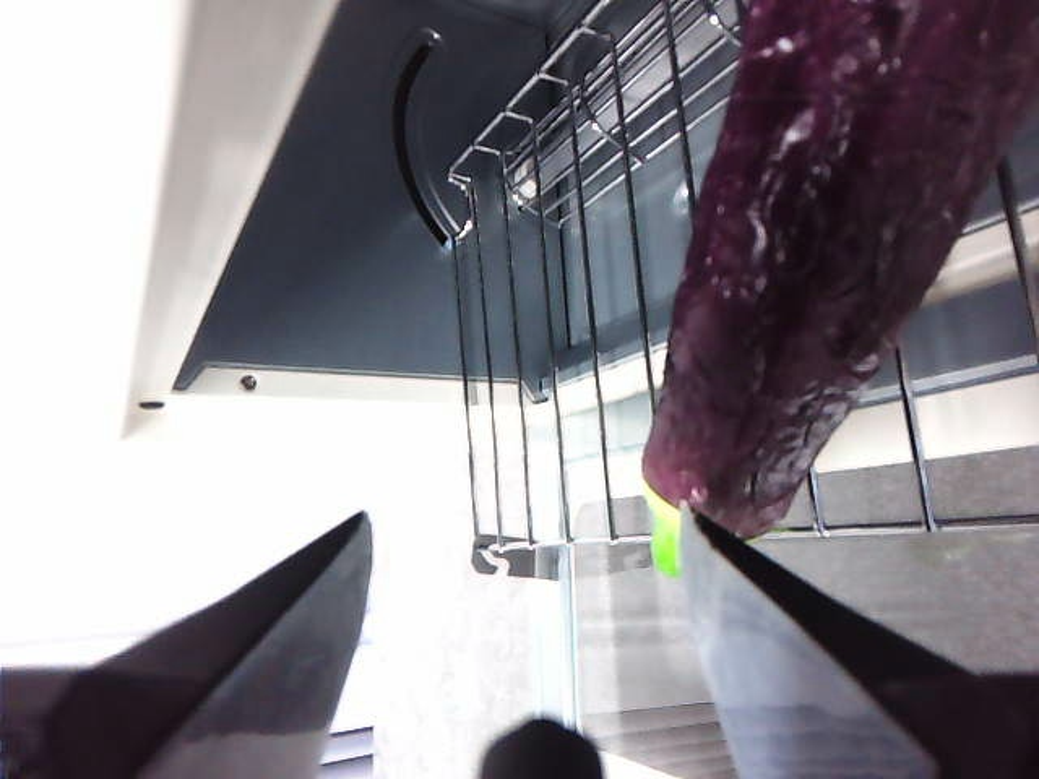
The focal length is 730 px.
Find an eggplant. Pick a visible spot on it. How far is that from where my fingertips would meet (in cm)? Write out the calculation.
Where the fingertips would meet: pixel (531, 528), depth ≈ 13.4 cm
Eggplant: pixel (828, 242), depth ≈ 11.2 cm
Forward = object depth - fingertip depth = 11.2 - 13.4 = -2.2 cm
Right of the fingertips ≈ 4.5 cm
Down from the fingertips ≈ -4.8 cm
Total distance = √(forward² + right² + down²) = √((-2.2)² + 4.5² + (-4.8)²) = 6.9 cm
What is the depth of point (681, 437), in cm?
14.1
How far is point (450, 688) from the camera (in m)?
0.482
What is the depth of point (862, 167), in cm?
10.5
